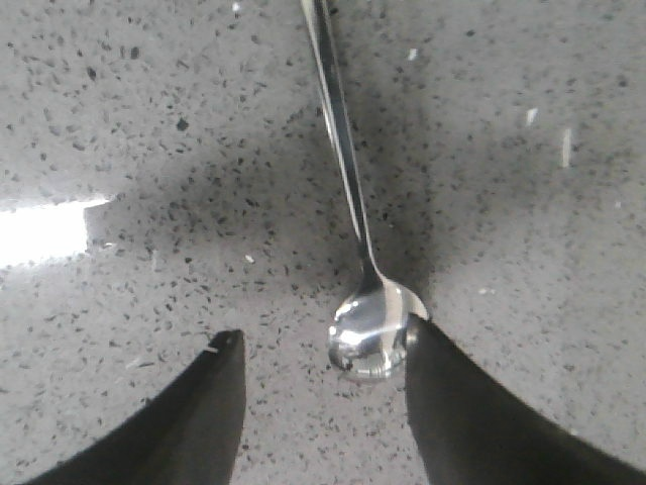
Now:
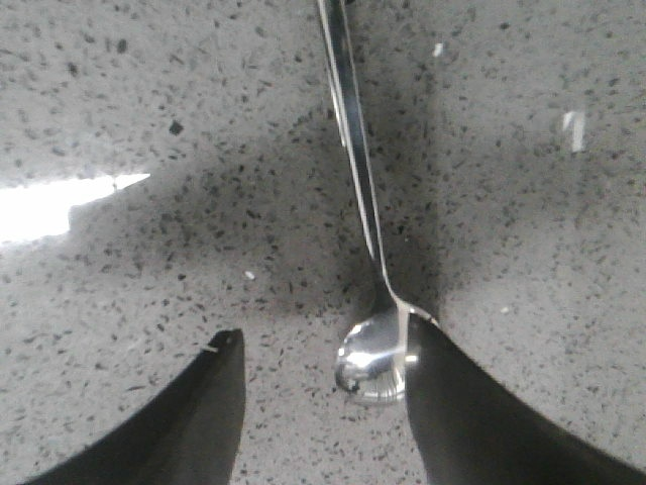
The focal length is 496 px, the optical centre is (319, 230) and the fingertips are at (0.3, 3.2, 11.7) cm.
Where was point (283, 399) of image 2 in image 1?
[281, 376]
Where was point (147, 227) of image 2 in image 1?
[157, 214]
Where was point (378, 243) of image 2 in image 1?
[364, 229]
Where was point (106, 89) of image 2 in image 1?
[120, 90]
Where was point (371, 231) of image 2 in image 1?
[358, 217]
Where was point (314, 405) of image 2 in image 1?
[310, 382]
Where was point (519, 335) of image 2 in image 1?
[497, 315]
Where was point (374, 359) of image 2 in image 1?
[364, 338]
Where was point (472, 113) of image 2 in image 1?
[445, 110]
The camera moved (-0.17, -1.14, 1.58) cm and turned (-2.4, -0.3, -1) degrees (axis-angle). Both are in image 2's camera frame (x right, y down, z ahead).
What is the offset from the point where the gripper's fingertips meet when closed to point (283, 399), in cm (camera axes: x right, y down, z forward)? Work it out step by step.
Same point in image 1: (281, 376)
Lens distortion: small
Corrected for the turn = (281, 376) rotated by (2.4, 0.3, 1) degrees = (282, 353)
Parallax in y = 353 − 399 = -46 px
Pixels from centre = 353 − 230 = 123 px
Depth = (focal length × move down − pixels from centre × move ahead) ÷ parallax = (496 × (-1.14) − 123 × 1.58) ÷ (-46) = (-565.44 − 194.34) ÷ (-46) = -759.78 ÷ (-46) = 16.5 cm
Right of the camera = (x − centre x) × depth ÷ focal length = (283 − 319) × 16.5 ÷ 496 = -1.2 cm
Down from the camera = (y − centre y) × depth ÷ focal length = (399 − 230) × 16.5 ÷ 496 = 5.6 cm
From the fingertips = (right, down, depth) − fingertips = (-1.2, 5.6, 16.5) − (0.3, 3.2, 11.7) = (-1.5, 2.4, 4.8) cm
Between the fingers? no
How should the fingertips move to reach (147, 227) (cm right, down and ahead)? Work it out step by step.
Same point in image 1: (157, 214)
Lens distortion: small
Corrected for the turn = (157, 214) rotated by (2.4, 0.3, 1) degrees = (160, 190)
Parallax in y = 190 − 227 = -37 px
Pixels from centre = 190 − 230 = -40 px
Depth = (focal length × move down − pixels from centre × move ahead) ÷ parallax = (496 × (-1.14) − (-40) × 1.58) ÷ (-37) = (-565.44 − (-63.2)) ÷ (-37) = -502.24 ÷ (-37) = 13.6 cm
Right of the camera = (x − centre x) × depth ÷ focal length = (147 − 319) × 13.6 ÷ 496 = -4.7 cm
Down from the camera = (y − centre y) × depth ÷ focal length = (227 − 230) × 13.6 ÷ 496 = -0.1 cm
From the fingertips = (right, down, depth) − fingertips = (-4.7, -0.1, 13.6) − (0.3, 3.2, 11.7) = (-5.0, -3.3, 1.9) cm
Between the fingers? no
